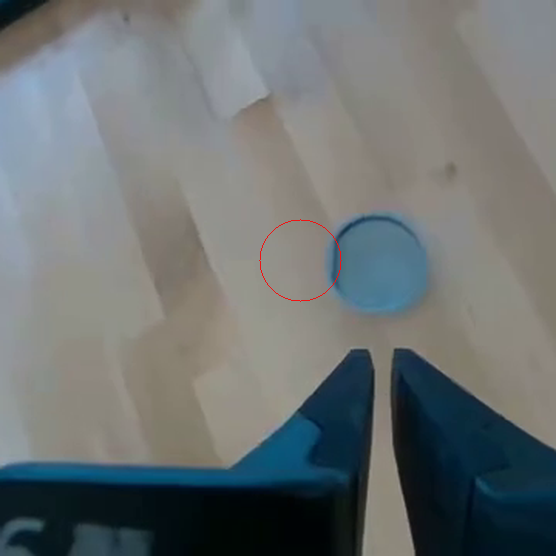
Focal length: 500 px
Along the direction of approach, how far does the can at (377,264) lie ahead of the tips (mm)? 231 millimetres
